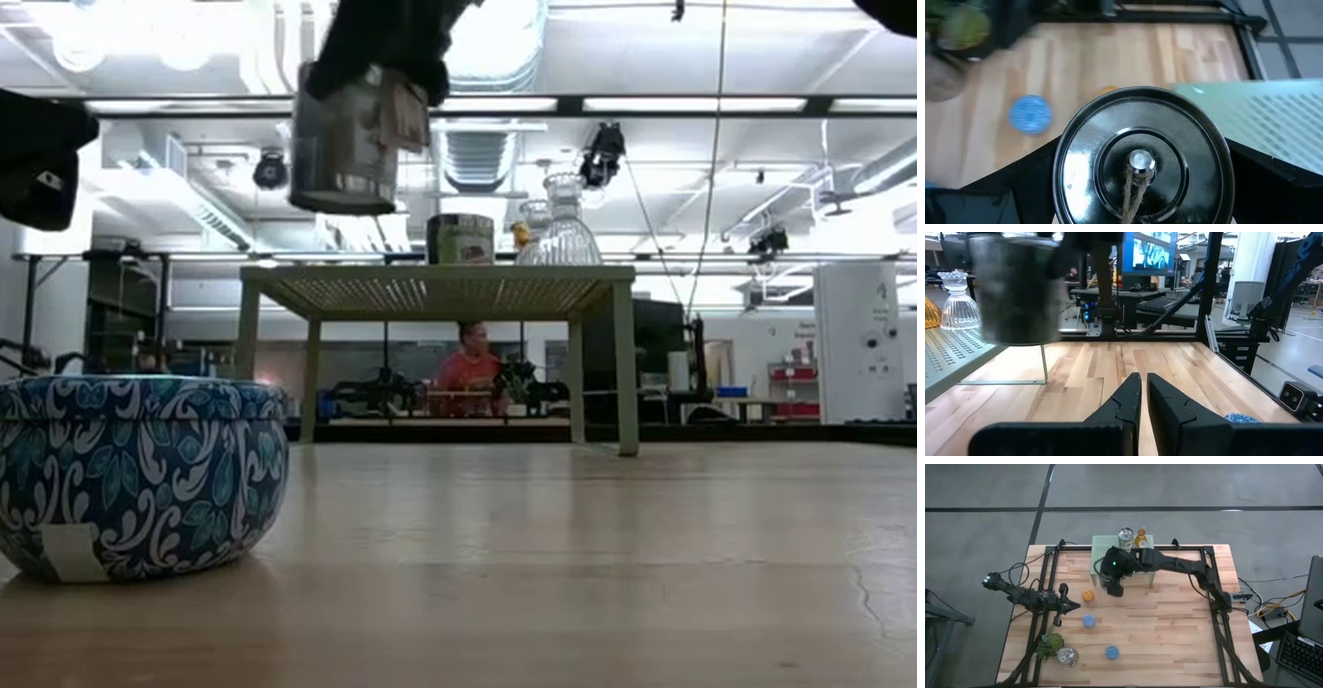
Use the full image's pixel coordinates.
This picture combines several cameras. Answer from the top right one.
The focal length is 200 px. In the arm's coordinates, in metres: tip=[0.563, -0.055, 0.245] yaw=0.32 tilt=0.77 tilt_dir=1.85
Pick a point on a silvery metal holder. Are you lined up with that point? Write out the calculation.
Silvery metal holder: at (1141, 163)
Spot straight below the gripper: (1142, 145)
Error right in the image ≈ -0.004 m
Error up in the image ≈ -0.013 m
Image right, in the arm's axes = (cos(yaw), sin(yaw)) = (cos(0.32), sin(0.32)) = (0.949, 0.315)
Image up, in the arm's axes = (-sin(yaw), cos(yaw)) = (-0.315, 0.949)
Move = error right × image right + error up × image up = -0.004 × (0.949, 0.315) + (-0.013) × (-0.315, 0.949) = (0.000, -0.014) m
Target = tip + move = (0.563, -0.055) + (0.000, -0.014) = (0.563, -0.069) m
Distance to move = √(0.000² + (-0.014)²) = 0.014 m
Lined up (within 0.02 m)? 0.014 < 0.02, so yes
